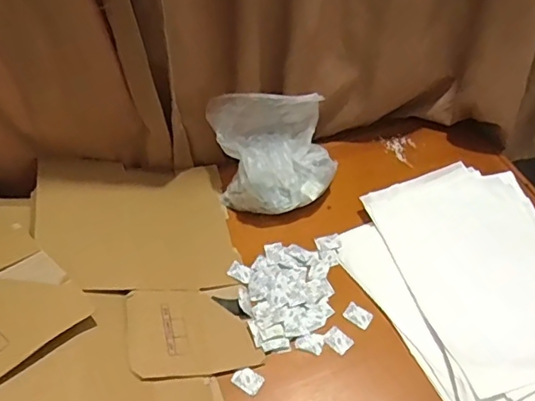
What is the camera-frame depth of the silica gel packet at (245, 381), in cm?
72.7
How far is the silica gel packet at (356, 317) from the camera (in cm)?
79.0
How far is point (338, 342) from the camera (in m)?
0.764
